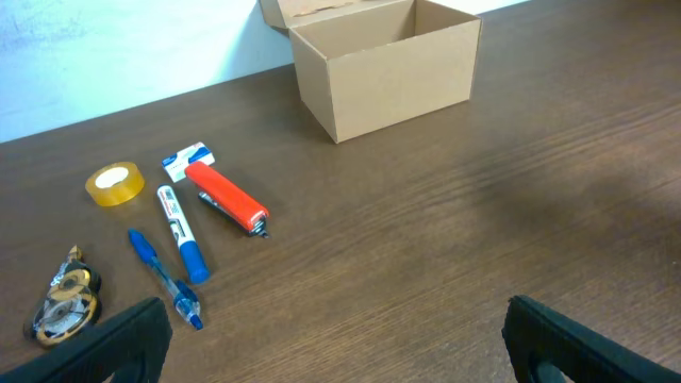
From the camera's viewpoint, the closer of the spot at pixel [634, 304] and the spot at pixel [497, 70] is the spot at pixel [634, 304].
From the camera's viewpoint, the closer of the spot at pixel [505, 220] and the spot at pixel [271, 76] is the spot at pixel [505, 220].
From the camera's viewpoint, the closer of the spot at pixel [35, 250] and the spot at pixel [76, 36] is the spot at pixel [35, 250].
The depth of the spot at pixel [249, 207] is 301 mm.
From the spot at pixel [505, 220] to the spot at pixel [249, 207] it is 223 mm.
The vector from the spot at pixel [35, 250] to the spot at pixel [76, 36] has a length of 312 mm.
